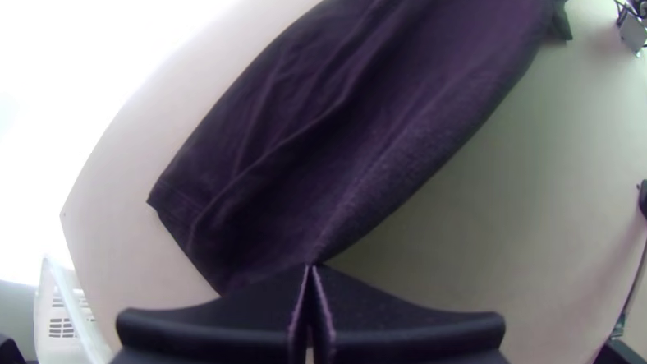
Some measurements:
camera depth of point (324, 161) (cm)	26
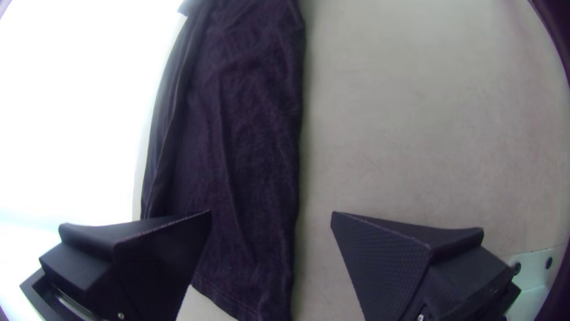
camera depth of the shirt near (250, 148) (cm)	17
